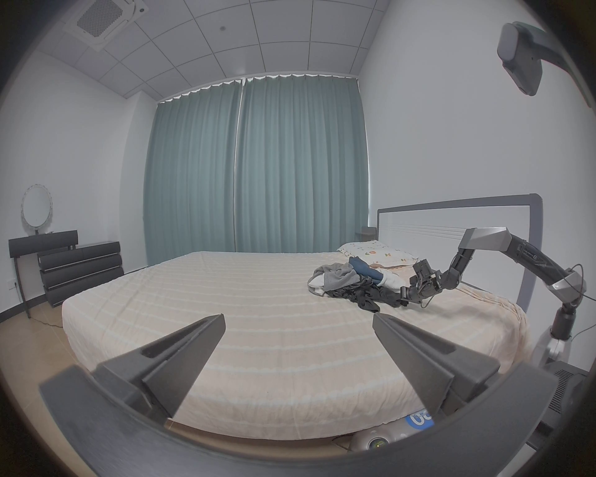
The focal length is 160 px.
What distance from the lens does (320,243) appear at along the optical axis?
1.962m

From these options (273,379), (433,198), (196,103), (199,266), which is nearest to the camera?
(273,379)

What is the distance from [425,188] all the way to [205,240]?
2377mm

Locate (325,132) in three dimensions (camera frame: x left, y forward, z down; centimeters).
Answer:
(-35.9, 179.4, -133.2)

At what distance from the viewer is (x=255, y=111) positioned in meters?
1.752

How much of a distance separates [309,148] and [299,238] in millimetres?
1118

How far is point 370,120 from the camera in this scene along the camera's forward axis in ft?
5.220

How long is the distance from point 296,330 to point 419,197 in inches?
46.37

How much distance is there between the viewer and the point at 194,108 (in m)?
1.732

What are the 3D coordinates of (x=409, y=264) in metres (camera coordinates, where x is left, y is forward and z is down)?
(-0.799, 0.991, 0.188)

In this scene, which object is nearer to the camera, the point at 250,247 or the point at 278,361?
the point at 278,361

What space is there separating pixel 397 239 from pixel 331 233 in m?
0.846

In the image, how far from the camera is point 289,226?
1.937 meters

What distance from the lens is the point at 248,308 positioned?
0.563 metres

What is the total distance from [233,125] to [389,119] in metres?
1.858

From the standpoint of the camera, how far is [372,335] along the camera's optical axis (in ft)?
1.300

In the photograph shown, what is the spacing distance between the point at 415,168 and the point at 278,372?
1410 millimetres

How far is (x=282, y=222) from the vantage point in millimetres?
1930

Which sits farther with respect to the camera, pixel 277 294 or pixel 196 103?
pixel 196 103

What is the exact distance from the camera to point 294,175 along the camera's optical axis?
6.111ft

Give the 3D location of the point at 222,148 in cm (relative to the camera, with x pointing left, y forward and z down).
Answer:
(98.1, 181.4, -117.2)

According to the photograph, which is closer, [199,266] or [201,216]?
[199,266]

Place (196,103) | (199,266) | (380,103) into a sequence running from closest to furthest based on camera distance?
(199,266) < (380,103) < (196,103)
